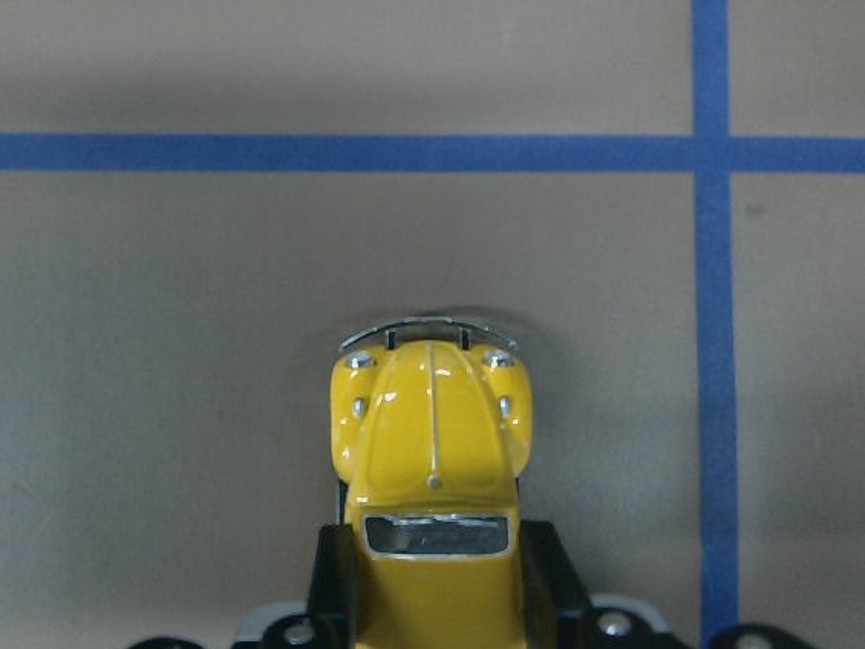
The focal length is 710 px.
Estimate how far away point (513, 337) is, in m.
0.189
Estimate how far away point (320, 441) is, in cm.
18.7
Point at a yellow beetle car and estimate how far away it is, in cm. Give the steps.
Position in the image: (430, 410)
Edge pixels: (345, 499), (516, 499)
Size in the image = 516 − 345 = 171 px
Actual size ≈ 3.6 cm
Depth = focal length × actual size ÷ size in the image = 710 × 3.6 ÷ 171 = 14.9 cm
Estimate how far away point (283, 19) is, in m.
0.191
